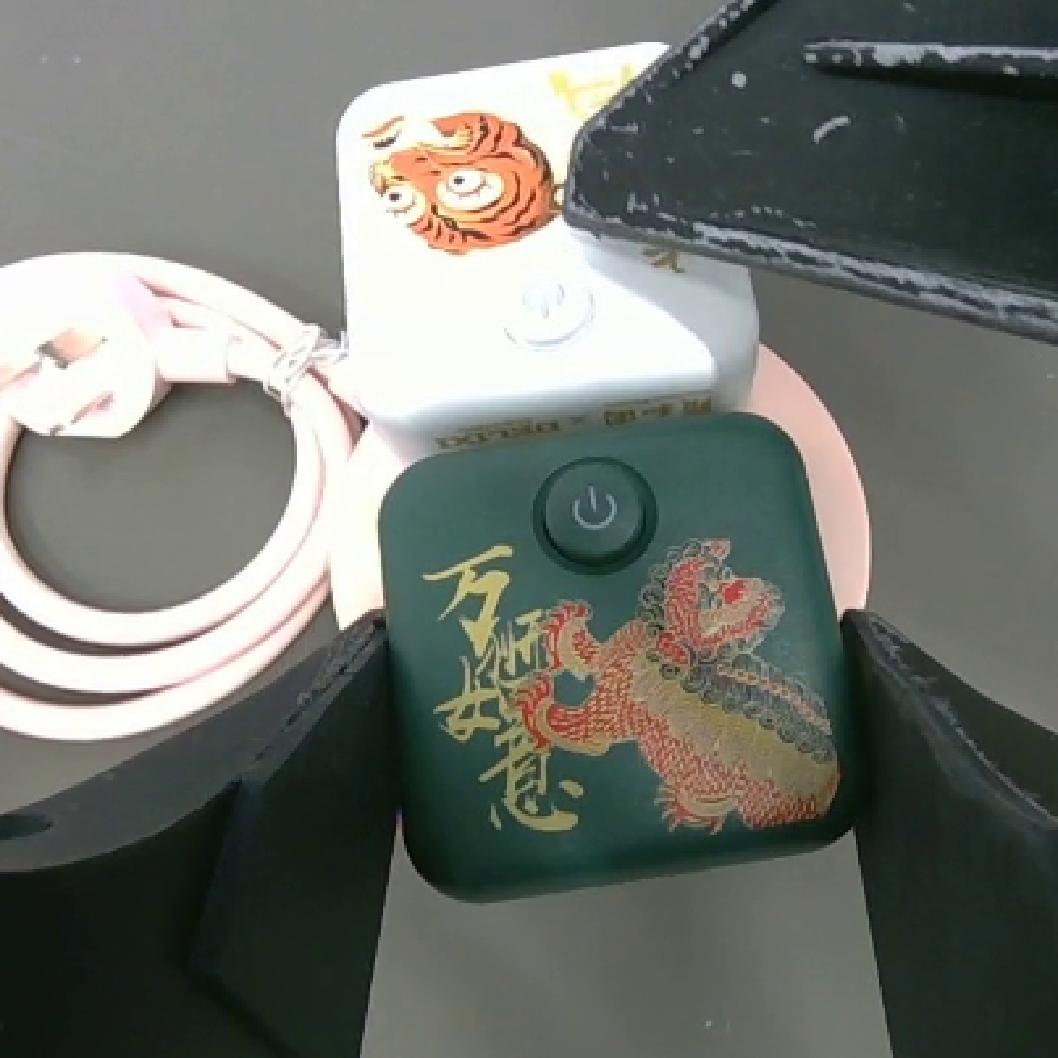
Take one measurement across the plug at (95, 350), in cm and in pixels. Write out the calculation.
Real size ≈ 3.3 cm
Edge pixels: (95, 276), (95, 437)
Size in pixels = 437 − 276 = 161 px
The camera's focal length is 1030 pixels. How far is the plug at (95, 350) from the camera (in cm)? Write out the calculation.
Depth = focal length × real size / size in pixels = 1030 × 3.3 / 161 = 21.1 cm
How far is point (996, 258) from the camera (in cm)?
10.3
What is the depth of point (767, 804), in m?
0.119
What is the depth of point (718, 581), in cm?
12.6
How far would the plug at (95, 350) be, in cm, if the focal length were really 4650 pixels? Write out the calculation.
Depth = focal length × real size / size in pixels = 4650 × 3.3 / 161 = 95.3 cm
